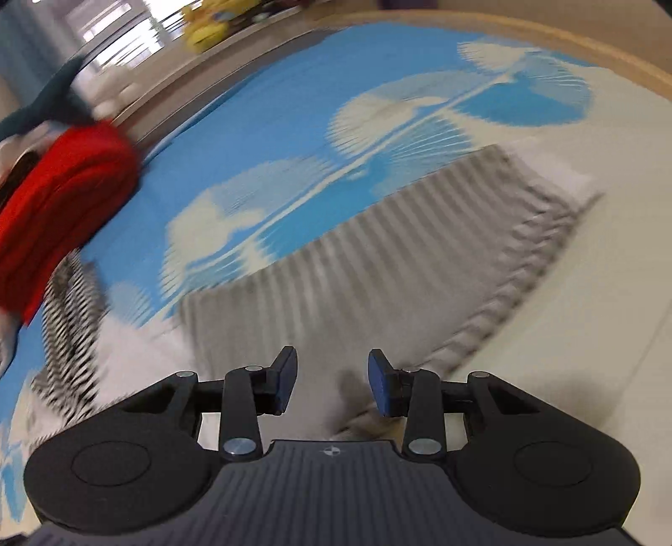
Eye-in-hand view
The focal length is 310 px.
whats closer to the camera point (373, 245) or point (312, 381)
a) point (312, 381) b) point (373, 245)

a)

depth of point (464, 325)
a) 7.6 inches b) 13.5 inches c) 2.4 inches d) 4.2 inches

a)

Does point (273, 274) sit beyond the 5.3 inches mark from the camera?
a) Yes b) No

a)

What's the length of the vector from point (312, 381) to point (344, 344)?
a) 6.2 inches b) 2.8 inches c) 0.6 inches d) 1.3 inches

d)

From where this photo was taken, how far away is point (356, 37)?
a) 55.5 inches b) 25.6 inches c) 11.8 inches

b)

